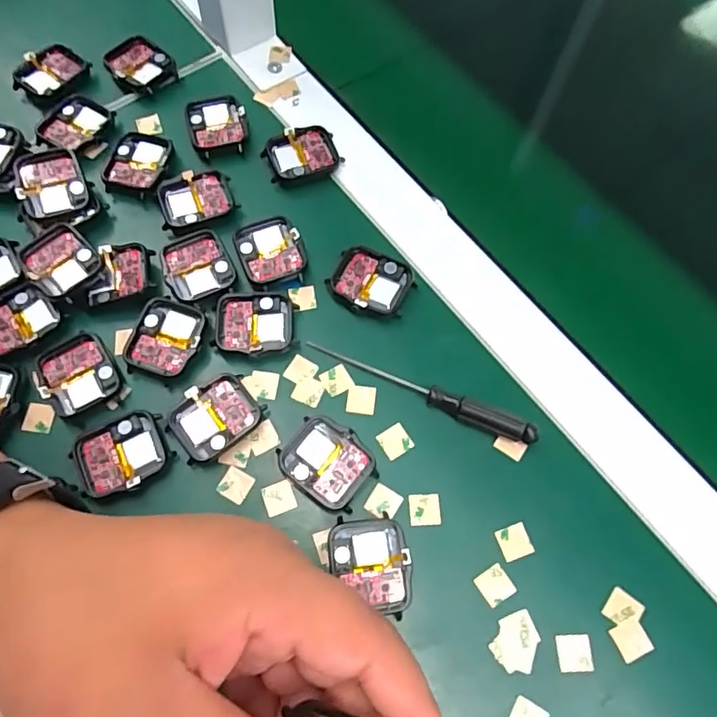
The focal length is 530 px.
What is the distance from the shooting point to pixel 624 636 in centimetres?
25.4

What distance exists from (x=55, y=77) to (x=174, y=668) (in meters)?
0.39

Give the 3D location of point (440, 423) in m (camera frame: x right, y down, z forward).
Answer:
(0.045, 0.035, 0.290)

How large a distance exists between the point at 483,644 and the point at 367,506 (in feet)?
0.28

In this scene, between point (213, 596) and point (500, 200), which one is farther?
point (500, 200)

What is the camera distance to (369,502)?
27.2 cm

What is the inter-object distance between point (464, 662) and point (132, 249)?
283 mm

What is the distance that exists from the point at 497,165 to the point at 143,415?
1.022ft

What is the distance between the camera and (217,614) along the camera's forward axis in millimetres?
143

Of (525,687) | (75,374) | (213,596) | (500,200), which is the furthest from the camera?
(500,200)

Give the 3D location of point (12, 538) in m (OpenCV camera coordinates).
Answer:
(-0.105, 0.055, 0.157)

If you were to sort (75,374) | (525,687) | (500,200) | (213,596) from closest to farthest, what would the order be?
(213,596)
(525,687)
(75,374)
(500,200)

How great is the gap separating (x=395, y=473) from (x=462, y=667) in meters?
0.10

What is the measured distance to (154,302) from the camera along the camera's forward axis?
0.980ft

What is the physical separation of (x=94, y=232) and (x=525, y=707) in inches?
13.95

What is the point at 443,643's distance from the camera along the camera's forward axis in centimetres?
25.1

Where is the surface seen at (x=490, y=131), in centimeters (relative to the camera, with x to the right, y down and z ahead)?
(9.4, -16.1, 38.8)

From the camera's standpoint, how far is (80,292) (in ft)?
0.98

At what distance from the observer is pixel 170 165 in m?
0.34

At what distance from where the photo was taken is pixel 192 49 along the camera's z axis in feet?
1.27

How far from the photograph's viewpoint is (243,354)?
29.2cm

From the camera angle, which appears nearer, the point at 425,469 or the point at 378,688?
the point at 378,688
